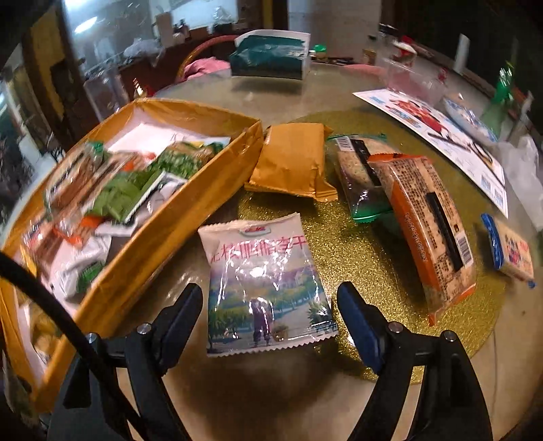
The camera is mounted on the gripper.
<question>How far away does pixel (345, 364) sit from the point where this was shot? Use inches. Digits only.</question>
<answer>4.3</answer>
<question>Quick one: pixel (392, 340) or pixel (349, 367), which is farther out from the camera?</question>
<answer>pixel (349, 367)</answer>
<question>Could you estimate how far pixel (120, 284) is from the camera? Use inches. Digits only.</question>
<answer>3.7</answer>
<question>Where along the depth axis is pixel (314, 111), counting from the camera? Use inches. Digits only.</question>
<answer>11.2</answer>
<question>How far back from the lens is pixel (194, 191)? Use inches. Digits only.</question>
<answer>4.7</answer>
